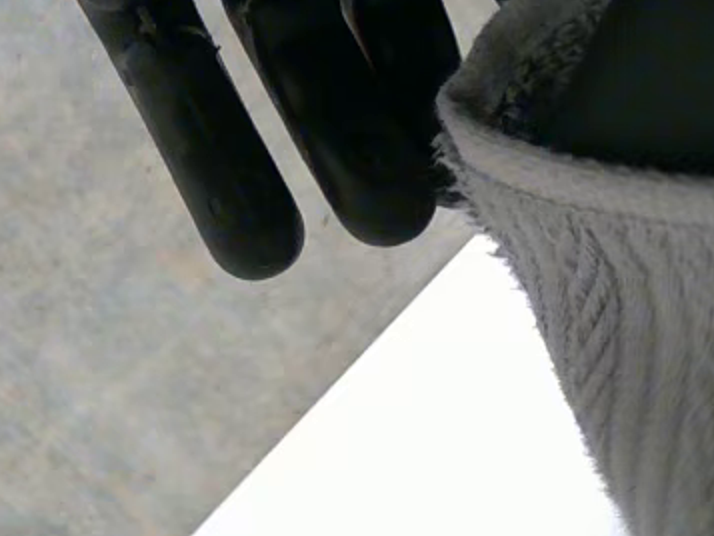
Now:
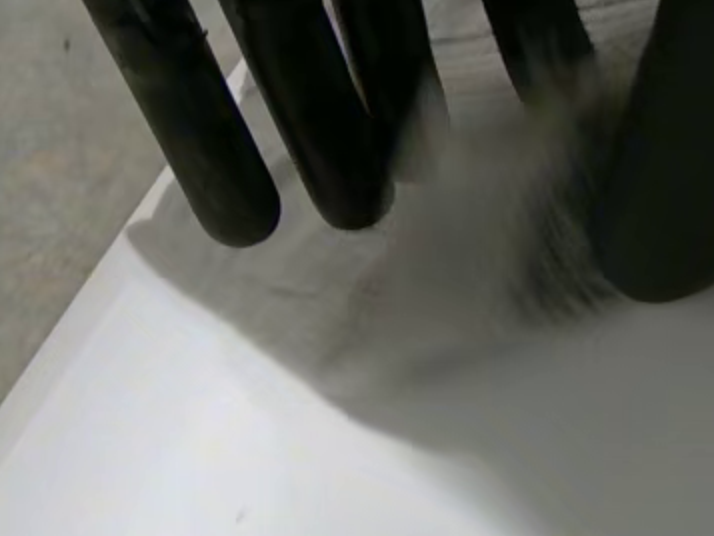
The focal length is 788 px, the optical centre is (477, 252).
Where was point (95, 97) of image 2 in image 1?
[338, 266]
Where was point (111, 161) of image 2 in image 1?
[339, 321]
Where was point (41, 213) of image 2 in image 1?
[275, 358]
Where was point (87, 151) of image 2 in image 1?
[322, 311]
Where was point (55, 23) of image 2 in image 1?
[321, 201]
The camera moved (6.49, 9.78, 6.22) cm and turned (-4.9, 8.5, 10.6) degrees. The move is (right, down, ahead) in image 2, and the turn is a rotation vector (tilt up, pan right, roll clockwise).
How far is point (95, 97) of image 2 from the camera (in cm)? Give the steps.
In image 1: (338, 266)
Lens distortion: small
With the camera's turn undone = (338, 266) rotated by (4.9, -8.5, -10.6) degrees = (213, 235)
Parallax in y = 235 - 97 = 138 px
Pixels from centre = 235 - 252 = -17 px
Depth = (focal length * move down - pixels from centre * move ahead) / parallax = (788 * 9.78 - (-17) * 6.22) / 138 = (7706.64 - (-105.74)) / 138 = 7812.38 / 138 = 56.6 cm
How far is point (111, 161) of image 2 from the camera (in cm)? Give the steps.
In image 1: (339, 321)
Lens distortion: small
With the camera's turn undone = (339, 321) rotated by (4.9, -8.5, -10.6) degrees = (226, 291)
Parallax in y = 291 - 161 = 130 px
Pixels from centre = 291 - 252 = 39 px
Depth = (focal length * move down - pixels from centre * move ahead) / parallax = (788 * 9.78 - 39 * 6.22) / 130 = (7706.64 - 242.58) / 130 = 7464.06 / 130 = 57.4 cm
